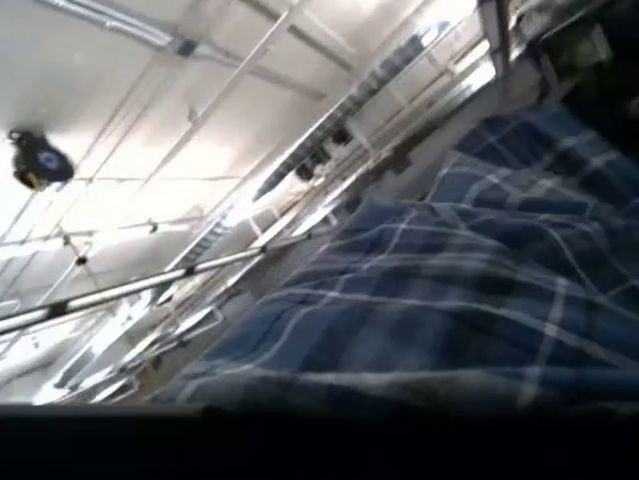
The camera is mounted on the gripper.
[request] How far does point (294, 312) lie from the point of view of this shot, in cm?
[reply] 9.2
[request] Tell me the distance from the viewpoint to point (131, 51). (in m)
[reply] 2.292
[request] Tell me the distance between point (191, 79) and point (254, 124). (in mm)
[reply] 929
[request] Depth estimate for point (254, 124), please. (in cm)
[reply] 363.7
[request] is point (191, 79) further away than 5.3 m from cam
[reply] no
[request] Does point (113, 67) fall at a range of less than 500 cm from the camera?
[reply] yes
